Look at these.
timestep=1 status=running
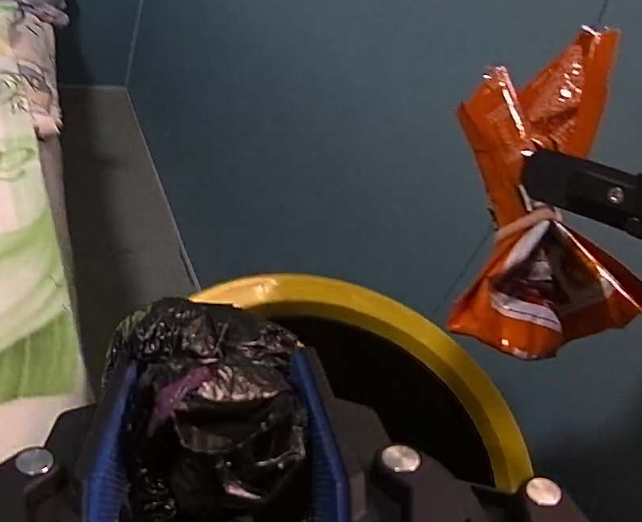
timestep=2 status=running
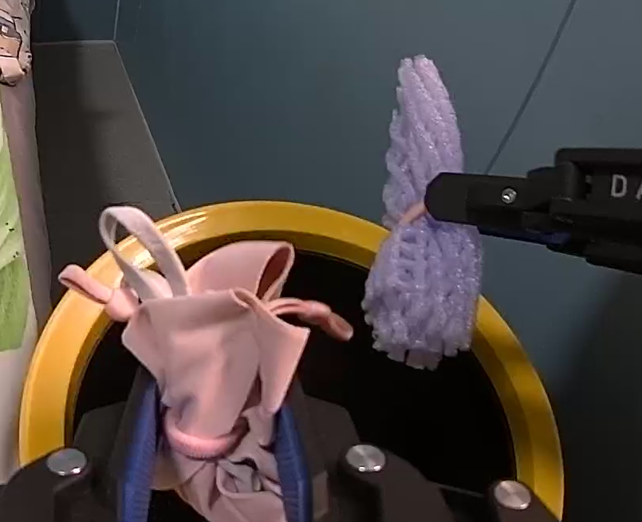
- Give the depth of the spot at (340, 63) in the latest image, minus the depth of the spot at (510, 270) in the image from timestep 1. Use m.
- 0.365 m
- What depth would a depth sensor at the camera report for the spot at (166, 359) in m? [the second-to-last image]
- Approx. 0.107 m
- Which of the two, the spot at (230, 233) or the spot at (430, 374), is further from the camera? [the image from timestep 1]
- The spot at (230, 233)
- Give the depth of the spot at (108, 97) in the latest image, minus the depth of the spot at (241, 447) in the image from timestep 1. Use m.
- 1.178 m
